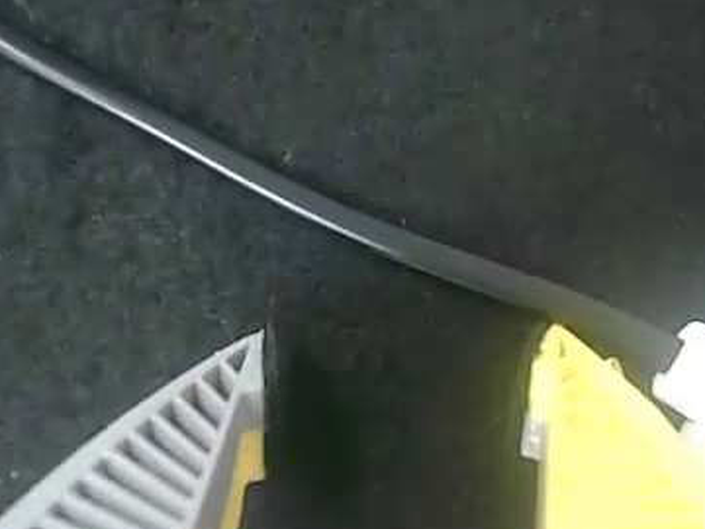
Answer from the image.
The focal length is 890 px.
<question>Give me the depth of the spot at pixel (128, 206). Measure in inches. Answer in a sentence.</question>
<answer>In this image, the depth of the spot at pixel (128, 206) is roughly 4.9 inches.</answer>
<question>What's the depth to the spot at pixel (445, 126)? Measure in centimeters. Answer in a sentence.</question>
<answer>Relative to the camera, the spot at pixel (445, 126) sits at a depth of 12.4 centimeters.</answer>
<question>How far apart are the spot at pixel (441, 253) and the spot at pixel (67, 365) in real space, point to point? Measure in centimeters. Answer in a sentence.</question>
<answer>Measured point to point, the spot at pixel (441, 253) and the spot at pixel (67, 365) are 5.4 centimeters apart.</answer>
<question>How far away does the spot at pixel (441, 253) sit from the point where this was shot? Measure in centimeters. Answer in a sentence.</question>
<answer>In camera coordinates, the spot at pixel (441, 253) has a depth of 12.3 centimeters.</answer>
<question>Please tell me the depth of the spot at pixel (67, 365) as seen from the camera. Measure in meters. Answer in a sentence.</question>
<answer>The spot at pixel (67, 365) lies at roughly 0.126 meters from the camera.</answer>
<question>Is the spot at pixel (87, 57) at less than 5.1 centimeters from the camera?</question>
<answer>no</answer>
